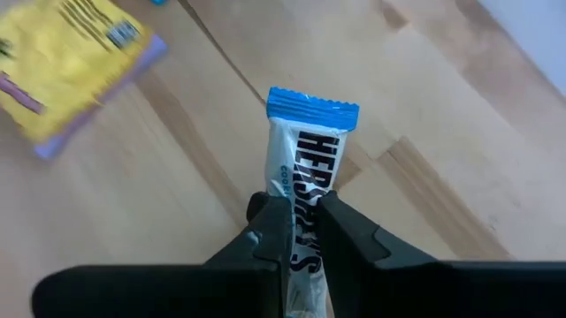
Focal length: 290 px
Operator: what's the real distance the blue-and-white bar at pixel (305, 190) to pixel (465, 241)
Tell me briefly.
Robot: Estimated: 8.3 cm.
Operator: Determine the additional camera distance of pixel (113, 215) over the blue-and-white bar at pixel (305, 190). Tell me briefly.
Robot: Roughly 3.4 cm farther from the camera.
Operator: Where along the depth axis is pixel (208, 22), counting from the camera? Tell me briefly.
Robot: Around 15.0 cm.
Operator: Estimate, in the real 3D scene, the distance from pixel (208, 22) to pixel (191, 14). Tell me briefly.
Robot: Just about 1.0 cm.
Operator: Compute the norm of the vector from pixel (113, 215) to pixel (189, 215). Tell me briefly.
Robot: Estimated: 3.5 cm.
Operator: please estimate depth for pixel (465, 241)
Tell me briefly.
Robot: Roughly 12.6 cm.
